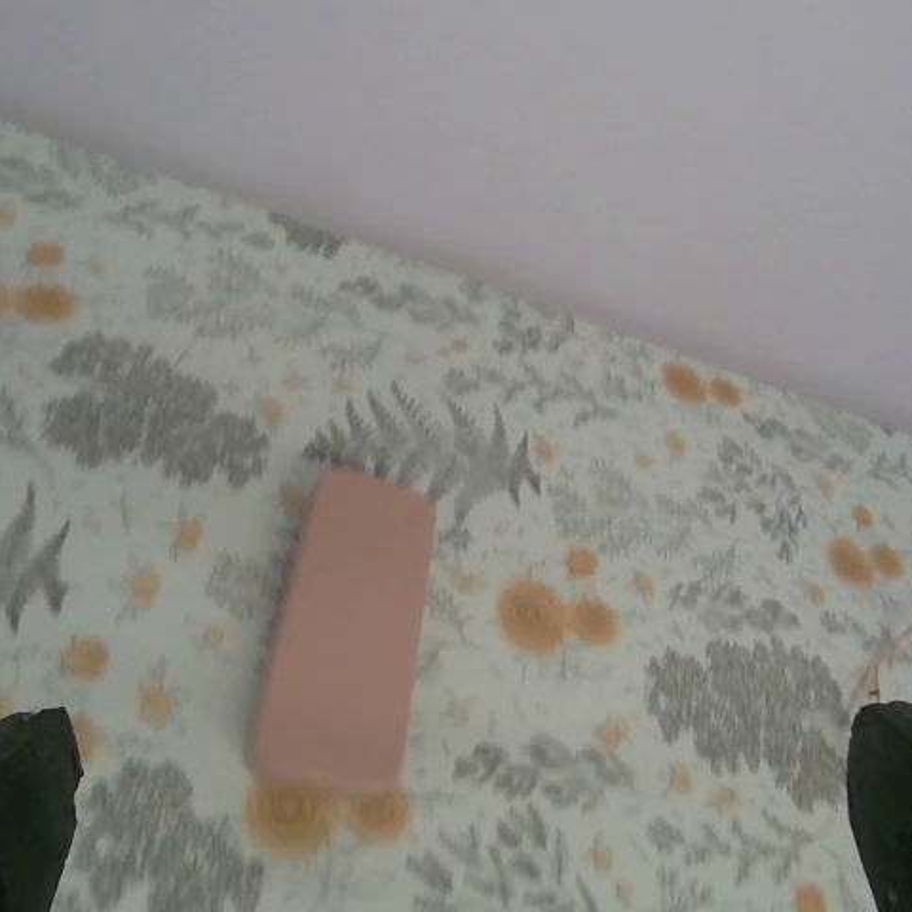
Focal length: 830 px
(1) How far left or right should I steer the arm to line up with the pink case @ [341, 679] in mm? No need to be exact.
Solution: Close to 52 mm to the left.
(2) In gripper-forward terms, how far away is the pink case @ [341, 679] from the tips in mm? No need to be exact.
Solution: 228 mm or so.
